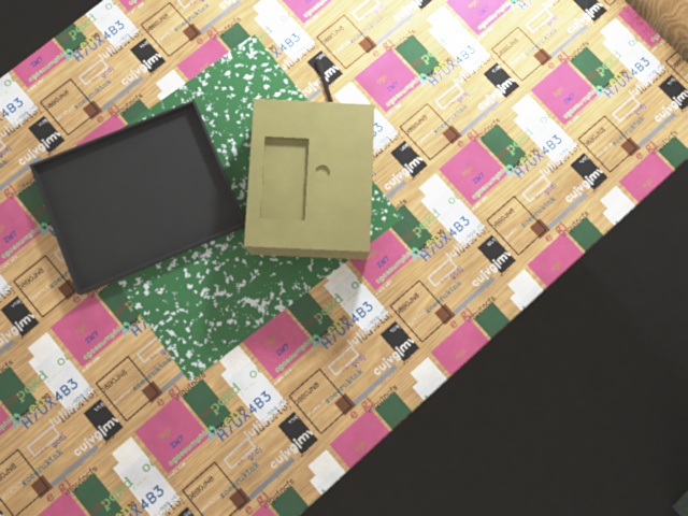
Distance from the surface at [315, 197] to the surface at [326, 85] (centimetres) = 18
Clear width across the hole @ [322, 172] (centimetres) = 2
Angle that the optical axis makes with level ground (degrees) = 81
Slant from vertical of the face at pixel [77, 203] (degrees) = 90
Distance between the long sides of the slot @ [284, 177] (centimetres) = 5
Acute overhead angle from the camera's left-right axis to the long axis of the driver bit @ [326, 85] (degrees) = 73
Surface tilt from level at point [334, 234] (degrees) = 0
